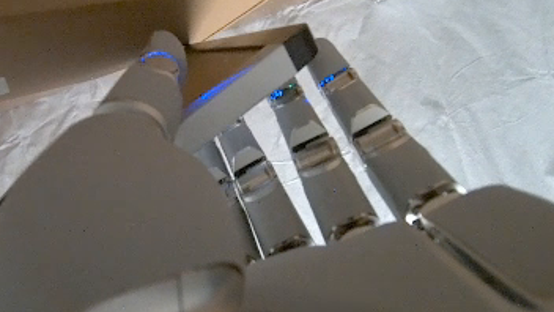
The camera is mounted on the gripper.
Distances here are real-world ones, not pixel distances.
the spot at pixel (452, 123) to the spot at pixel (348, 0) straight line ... 12.3 inches
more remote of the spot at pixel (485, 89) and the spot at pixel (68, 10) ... the spot at pixel (485, 89)
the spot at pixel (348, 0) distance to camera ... 30.0 inches
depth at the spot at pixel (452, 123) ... 31.7 inches
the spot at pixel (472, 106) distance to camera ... 31.9 inches
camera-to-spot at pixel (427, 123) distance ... 31.3 inches
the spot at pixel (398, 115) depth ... 30.7 inches
